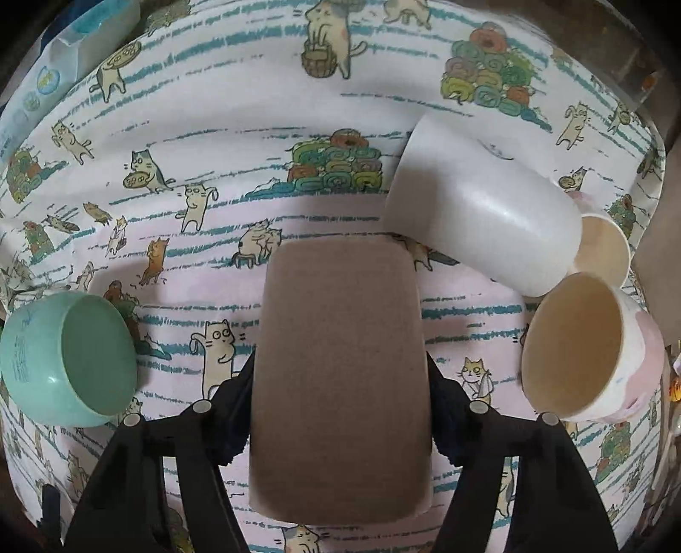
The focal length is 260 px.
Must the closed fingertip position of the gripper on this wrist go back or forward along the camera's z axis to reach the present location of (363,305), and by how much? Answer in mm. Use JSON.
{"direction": "back", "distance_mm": 39}

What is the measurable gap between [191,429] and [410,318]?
8.2cm

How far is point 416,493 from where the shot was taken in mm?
60

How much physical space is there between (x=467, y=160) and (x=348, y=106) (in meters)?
0.077

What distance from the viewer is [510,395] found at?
5.12 inches

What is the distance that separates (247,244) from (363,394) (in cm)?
13.4

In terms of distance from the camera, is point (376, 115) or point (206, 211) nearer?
point (376, 115)

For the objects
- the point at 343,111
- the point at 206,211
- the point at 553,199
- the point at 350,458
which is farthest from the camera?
the point at 206,211

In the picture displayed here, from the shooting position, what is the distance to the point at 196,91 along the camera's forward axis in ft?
0.332

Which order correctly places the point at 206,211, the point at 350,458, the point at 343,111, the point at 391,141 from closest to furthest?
the point at 350,458 < the point at 343,111 < the point at 391,141 < the point at 206,211

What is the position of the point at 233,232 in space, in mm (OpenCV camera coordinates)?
(-79, -40, 177)

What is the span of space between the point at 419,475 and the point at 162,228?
0.787 ft

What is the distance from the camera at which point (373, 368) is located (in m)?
0.080

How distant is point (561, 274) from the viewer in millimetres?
112

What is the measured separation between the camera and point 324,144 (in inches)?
6.32

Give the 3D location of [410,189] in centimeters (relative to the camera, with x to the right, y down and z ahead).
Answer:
(3.4, -4.7, 11.9)

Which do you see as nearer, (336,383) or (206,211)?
(336,383)

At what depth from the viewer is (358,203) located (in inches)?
7.43

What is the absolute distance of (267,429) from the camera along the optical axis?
7.1 cm

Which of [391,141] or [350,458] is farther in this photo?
[391,141]

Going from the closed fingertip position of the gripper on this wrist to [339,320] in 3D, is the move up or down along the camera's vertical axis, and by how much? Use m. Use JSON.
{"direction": "up", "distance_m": 0.025}

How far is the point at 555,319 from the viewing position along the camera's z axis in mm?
119

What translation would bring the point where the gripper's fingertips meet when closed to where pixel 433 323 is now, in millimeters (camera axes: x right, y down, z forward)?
(56, -14, 22)

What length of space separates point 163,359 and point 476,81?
0.870 ft

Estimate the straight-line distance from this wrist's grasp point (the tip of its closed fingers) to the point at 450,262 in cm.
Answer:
9.9

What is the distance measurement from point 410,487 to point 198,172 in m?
0.223

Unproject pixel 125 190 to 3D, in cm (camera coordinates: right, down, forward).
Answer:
(-18.1, -8.1, 15.3)
